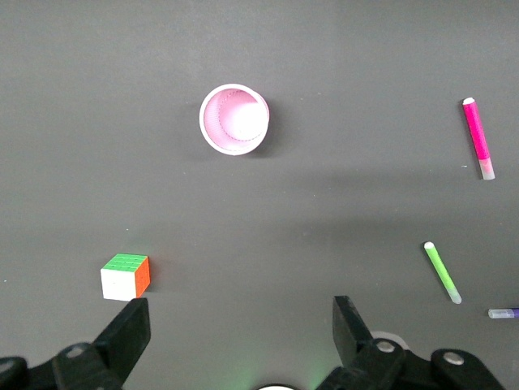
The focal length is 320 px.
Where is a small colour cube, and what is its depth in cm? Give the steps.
Pixel: (125, 275)
Opposite edges: (101, 277), (149, 277)
Span in pixels = 149 - 101 = 48 px
Physical span ~ 8.2 cm
Depth = focal length * physical span / span in pixels = 320 * 8.2 / 48 = 54.7 cm
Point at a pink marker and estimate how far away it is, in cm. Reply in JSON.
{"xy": [471, 110], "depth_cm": 46.0}
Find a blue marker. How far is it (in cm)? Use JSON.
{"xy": [495, 313], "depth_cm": 56.2}
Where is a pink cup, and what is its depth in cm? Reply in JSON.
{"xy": [233, 111], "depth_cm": 49.3}
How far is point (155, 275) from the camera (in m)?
0.606
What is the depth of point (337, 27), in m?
0.451
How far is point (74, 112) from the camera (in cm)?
52.1
